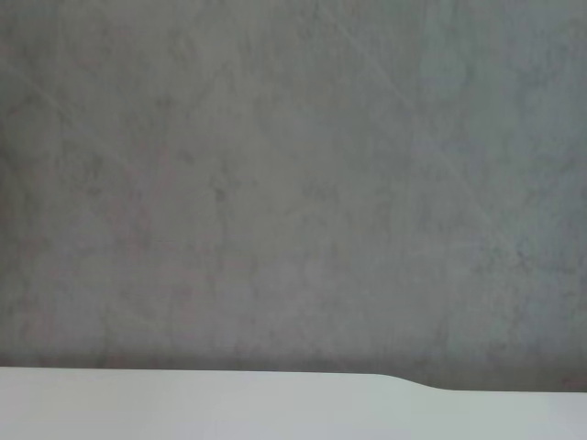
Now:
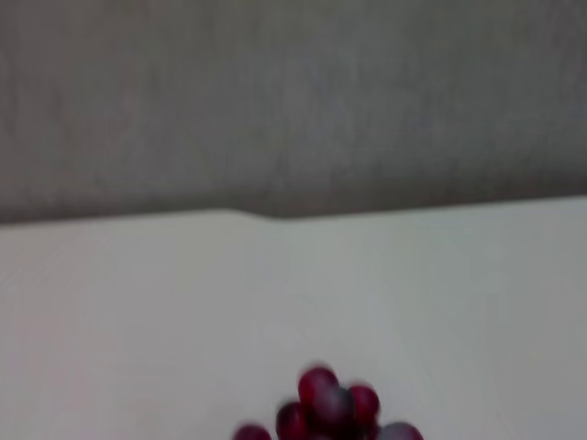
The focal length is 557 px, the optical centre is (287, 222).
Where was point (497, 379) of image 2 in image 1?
out of view
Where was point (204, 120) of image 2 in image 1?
[373, 289]
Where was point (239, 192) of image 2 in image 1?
[399, 360]
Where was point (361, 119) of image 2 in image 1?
[521, 299]
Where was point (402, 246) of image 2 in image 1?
[579, 425]
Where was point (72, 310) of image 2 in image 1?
out of view
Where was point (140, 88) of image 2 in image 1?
[322, 258]
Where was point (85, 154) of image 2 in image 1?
[267, 313]
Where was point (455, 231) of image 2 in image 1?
out of view
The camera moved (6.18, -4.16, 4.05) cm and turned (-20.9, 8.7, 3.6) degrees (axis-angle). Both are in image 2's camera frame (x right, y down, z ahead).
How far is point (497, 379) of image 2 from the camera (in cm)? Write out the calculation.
Match in image 1: out of view, so can't triangulate
Depth by eye ≈ 30.7 cm
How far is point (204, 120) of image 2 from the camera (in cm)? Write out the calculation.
Match in image 1: (373, 289)
Lens distortion: small
Without the rotation = (373, 289) rotated by (20.9, -8.7, -3.6) degrees = (285, 80)
Parallax in x = 285 - 204 = 81 px
Pixels from centre = 285 - 287 = -2 px
Depth = (focal length · move right - pixels from centre · move ahead) / parallax = (557 · 6.18 - (-2) · 4.05) / 81 = (3442.26 - (-8.1)) / 81 = 3450.36 / 81 = 42.6 cm
